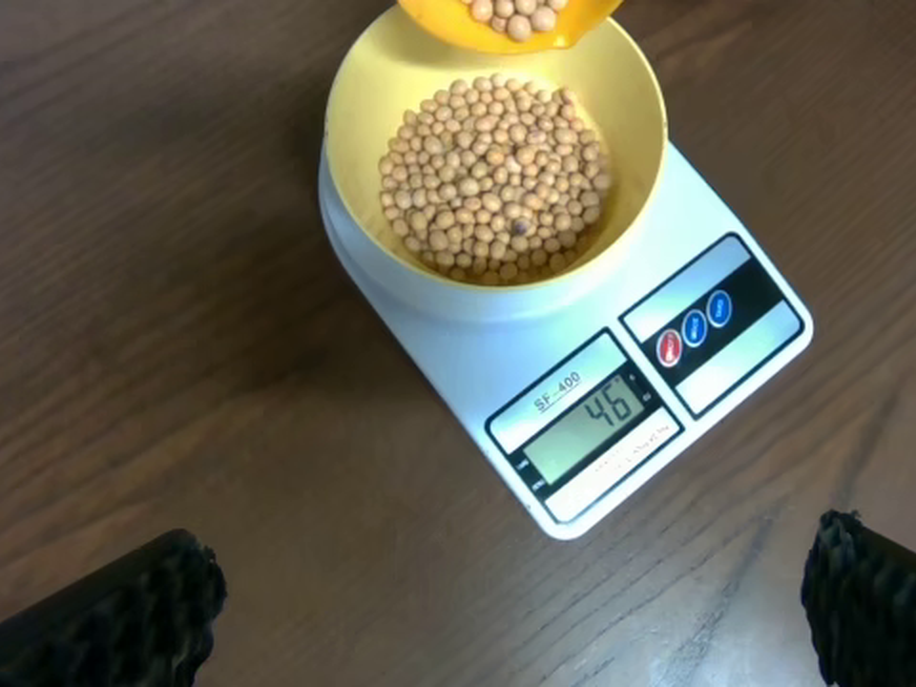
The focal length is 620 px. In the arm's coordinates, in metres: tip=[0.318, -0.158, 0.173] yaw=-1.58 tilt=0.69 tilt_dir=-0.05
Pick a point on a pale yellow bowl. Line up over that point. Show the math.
Pale yellow bowl: at (399, 65)
Going straight down, the gripper lands at: (498, 519)
Gap right in the picture ≈ -0.041 m
Gap up in the picture ≈ 0.171 m
Picture right, in the arm's axes = (cos(yaw), sin(yaw)) = (cos(-1.58), sin(-1.58)) = (-0.009, -1.000)
Picture up, in the arm's axes = (-sin(yaw), cos(yaw)) = (1.000, -0.009)
Move = gap right * picture right + gap up * picture up = -0.041 * (-0.009, -1.000) + 0.171 * (1.000, -0.009) = (0.171, 0.039) m
Goal = tip + move = (0.318, -0.158) + (0.171, 0.039) = (0.489, -0.119) m
Distance to move = sqrt(0.171^2 + 0.039^2) = 0.175 m
Lined up already (within 0.02 m)? 0.175 >= 0.02, so no
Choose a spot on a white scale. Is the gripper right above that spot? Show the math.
White scale: at (586, 388)
Going straight down, the gripper lands at: (498, 519)
Gap right in the picture ≈ 0.037 m
Gap up in the picture ≈ 0.054 m
Picture right, in the arm's axes = (cos(yaw), sin(yaw)) = (cos(-1.58), sin(-1.58)) = (-0.009, -1.000)
Picture up, in the arm's axes = (-sin(yaw), cos(yaw)) = (1.000, -0.009)
Move = gap right * picture right + gap up * picture up = 0.037 * (-0.009, -1.000) + 0.054 * (1.000, -0.009) = (0.054, -0.037) m
Goal = tip + move = (0.318, -0.158) + (0.054, -0.037) = (0.372, -0.195) m
Distance to move = sqrt(0.054^2 + (-0.037)^2) = 0.065 m
Lined up (within 0.02 m)? 0.065 >= 0.02, so no
